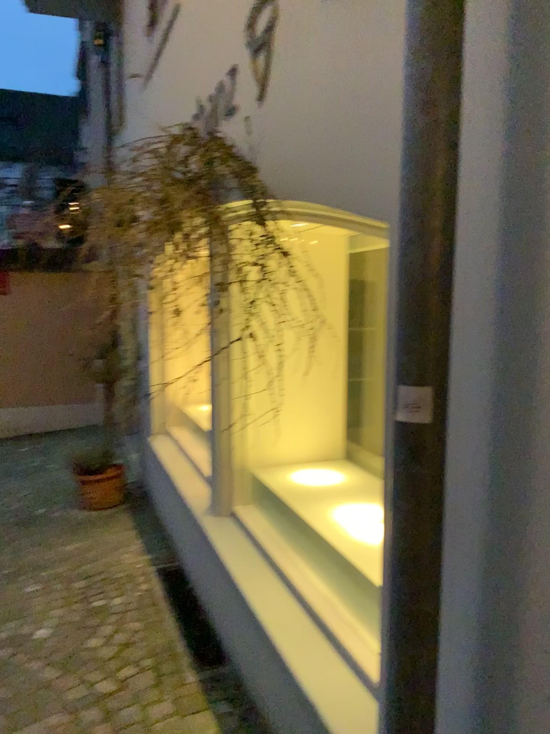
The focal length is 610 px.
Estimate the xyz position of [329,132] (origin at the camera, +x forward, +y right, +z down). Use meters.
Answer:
(1.43, 0.13, -0.53)

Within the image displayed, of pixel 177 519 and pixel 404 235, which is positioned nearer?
pixel 404 235

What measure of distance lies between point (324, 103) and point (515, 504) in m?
1.06

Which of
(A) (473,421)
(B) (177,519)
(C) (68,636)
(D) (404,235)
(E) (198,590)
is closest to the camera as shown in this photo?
(D) (404,235)

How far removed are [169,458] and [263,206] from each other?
216 cm

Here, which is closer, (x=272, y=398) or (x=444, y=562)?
(x=444, y=562)

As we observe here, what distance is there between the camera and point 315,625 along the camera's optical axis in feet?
5.93

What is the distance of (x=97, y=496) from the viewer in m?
4.40

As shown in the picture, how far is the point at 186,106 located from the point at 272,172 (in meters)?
1.15

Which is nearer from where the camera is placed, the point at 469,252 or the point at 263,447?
the point at 469,252

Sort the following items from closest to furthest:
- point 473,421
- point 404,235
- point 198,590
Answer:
point 404,235, point 473,421, point 198,590

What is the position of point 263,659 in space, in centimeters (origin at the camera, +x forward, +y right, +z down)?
(188, -3, 93)

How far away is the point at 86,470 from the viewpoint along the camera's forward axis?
461 centimetres

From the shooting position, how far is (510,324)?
0.88 metres

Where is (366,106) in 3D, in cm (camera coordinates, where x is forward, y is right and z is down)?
(122, 19, -51)

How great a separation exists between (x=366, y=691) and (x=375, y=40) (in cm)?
145

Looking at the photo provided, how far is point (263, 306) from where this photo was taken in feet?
6.71

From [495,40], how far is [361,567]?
56.5 inches

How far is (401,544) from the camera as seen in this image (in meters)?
0.87

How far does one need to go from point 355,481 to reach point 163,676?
1049 millimetres

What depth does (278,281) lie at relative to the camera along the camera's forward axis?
2.01m

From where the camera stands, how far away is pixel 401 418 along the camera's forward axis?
0.86m

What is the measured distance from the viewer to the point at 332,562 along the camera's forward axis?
1.96 m
